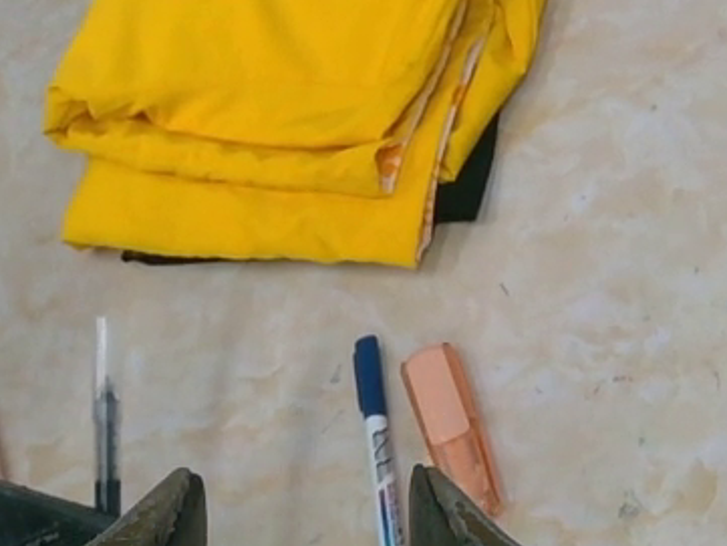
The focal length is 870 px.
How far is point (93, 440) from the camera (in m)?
0.490
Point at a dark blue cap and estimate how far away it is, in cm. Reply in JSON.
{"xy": [369, 359], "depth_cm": 41.3}
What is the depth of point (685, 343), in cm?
35.5
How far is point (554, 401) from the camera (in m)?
0.371
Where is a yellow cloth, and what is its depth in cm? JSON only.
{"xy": [315, 15], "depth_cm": 48.2}
